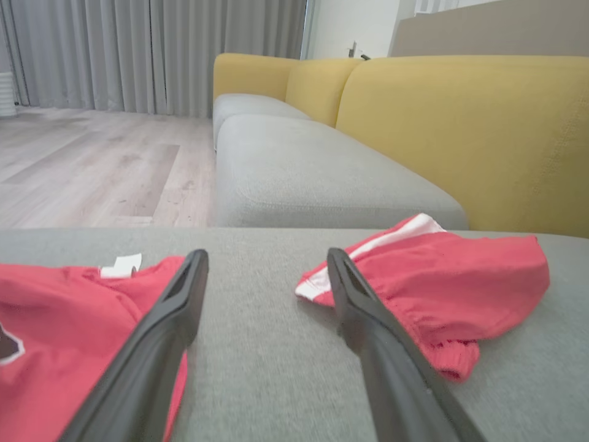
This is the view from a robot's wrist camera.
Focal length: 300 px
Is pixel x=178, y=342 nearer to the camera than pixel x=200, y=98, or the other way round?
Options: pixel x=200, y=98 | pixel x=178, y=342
pixel x=178, y=342
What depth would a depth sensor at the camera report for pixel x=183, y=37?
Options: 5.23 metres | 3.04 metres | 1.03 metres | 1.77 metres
3.04 metres
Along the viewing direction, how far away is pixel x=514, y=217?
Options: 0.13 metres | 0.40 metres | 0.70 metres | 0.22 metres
0.70 metres
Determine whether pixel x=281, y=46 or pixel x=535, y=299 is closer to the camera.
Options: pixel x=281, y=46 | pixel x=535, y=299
pixel x=535, y=299
